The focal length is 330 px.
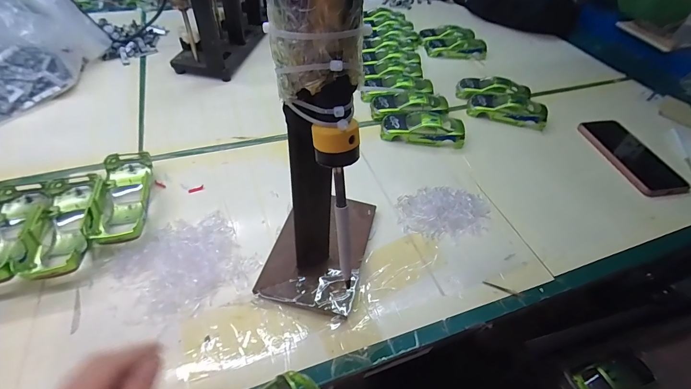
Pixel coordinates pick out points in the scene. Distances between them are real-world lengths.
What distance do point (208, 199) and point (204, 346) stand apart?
184 mm

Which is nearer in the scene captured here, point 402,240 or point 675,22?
point 402,240

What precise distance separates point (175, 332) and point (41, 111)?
0.44 meters

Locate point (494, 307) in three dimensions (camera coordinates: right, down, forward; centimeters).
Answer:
(15.9, 12.0, 35.7)

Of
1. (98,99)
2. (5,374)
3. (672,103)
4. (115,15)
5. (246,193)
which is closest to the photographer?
(5,374)

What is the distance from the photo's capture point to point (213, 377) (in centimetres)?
29.5

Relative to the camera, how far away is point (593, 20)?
0.83m

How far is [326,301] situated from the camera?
13.28 inches

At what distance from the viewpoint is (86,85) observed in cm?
56.3

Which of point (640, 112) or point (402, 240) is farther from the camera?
point (640, 112)

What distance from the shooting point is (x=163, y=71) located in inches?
23.86

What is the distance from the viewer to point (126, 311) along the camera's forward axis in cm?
32.5

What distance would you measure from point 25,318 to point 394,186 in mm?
419

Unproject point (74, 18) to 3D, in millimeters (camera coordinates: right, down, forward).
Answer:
(-440, -286, 544)

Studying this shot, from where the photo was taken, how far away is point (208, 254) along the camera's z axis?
1.192ft

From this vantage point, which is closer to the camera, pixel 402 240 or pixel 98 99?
pixel 402 240

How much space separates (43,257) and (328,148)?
0.35 m

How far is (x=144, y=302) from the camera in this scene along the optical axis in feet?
1.09

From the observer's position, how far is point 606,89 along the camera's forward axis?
0.72m

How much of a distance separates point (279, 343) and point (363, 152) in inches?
11.48

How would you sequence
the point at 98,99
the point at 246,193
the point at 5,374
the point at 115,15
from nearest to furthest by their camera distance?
the point at 5,374 → the point at 246,193 → the point at 98,99 → the point at 115,15

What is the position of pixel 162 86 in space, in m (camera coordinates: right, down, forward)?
(-0.316, -0.186, 0.577)

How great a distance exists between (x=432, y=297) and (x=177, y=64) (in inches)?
22.56
